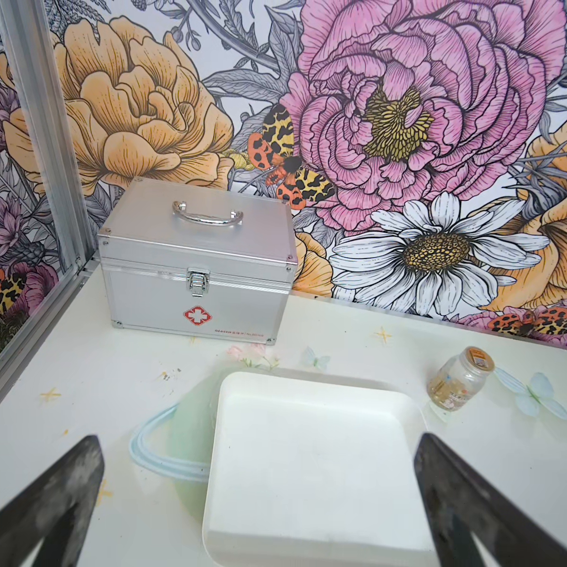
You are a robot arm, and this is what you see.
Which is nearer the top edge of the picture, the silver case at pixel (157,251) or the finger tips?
the silver case at pixel (157,251)
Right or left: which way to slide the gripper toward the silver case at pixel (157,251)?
left
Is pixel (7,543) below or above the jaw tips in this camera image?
below
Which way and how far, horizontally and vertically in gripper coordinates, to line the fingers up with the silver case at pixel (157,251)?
0.133 meters to the left / 0.067 meters down
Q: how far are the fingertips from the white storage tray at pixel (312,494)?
about 0.337 meters
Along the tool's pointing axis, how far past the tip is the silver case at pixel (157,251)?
about 0.307 meters
